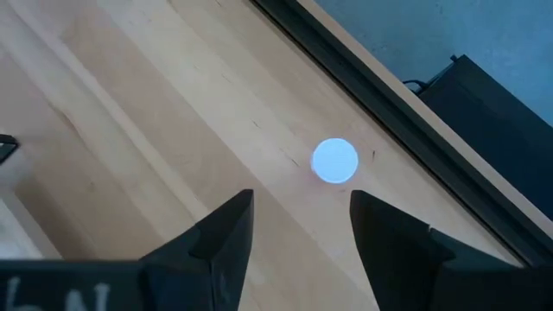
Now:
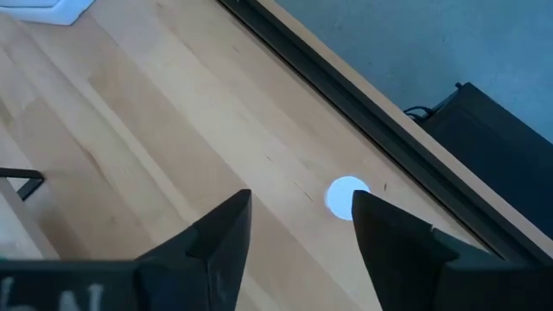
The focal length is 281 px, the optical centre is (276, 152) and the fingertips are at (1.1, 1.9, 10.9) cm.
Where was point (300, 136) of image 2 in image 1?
[287, 100]
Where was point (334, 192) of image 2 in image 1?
[321, 156]
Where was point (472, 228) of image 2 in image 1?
[467, 203]
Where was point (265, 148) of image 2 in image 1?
[252, 113]
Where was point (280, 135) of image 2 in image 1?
[267, 99]
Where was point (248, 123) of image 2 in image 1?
[234, 87]
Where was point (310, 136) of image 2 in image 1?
[298, 100]
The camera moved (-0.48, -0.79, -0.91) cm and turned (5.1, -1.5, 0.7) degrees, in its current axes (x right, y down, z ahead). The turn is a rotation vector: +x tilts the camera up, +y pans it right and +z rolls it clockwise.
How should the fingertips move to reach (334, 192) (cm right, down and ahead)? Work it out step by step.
Match in image 1: (321, 156)
Lens distortion: small
Corrected for the turn = (321, 156) rotated by (-5.1, 1.5, -0.7) degrees = (329, 181)
Disparity in y = 181 - 192 = -11 px
Pixels from centre = 181 - 152 = 29 px
Depth = (focal length * move down - pixels from centre * move ahead) / disparity = (281 * (-0.79) - 29 * (-0.91)) / (-11) = (-221.99 - (-26.39)) / (-11) = -195.6 / (-11) = 17.8 cm
Right of the camera = (x - centre x) * depth / focal length = (334 - 276) * 17.8 / 281 = 3.7 cm
Down from the camera = (y - centre y) * depth / focal length = (192 - 152) * 17.8 / 281 = 2.5 cm
Offset = (right, down, depth) - fingertips = (3.7, 2.5, 17.8) - (1.1, 1.9, 10.9) = (2.6, 0.6, 6.9) cm
Between the fingers? no
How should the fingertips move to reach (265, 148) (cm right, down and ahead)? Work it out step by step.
Match in image 1: (252, 113)
Lens distortion: small
Corrected for the turn = (252, 113) rotated by (-5.1, 1.5, -0.7) degrees = (259, 139)
Disparity in y = 139 - 148 = -9 px, too small to triangulate
Estimated depth ≈ 24.5 cm
Right of the camera = (x - centre x) * depth / focal length = (265 - 276) * 24.5 / 281 = -1.0 cm
Down from the camera = (y - centre y) * depth / focal length = (148 - 152) * 24.5 / 281 = -0.3 cm
Offset = (right, down, depth) - fingertips = (-1.0, -0.3, 24.5) - (1.1, 1.9, 10.9) = (-2.1, -2.2, 13.6) cm
Between the fingers? no
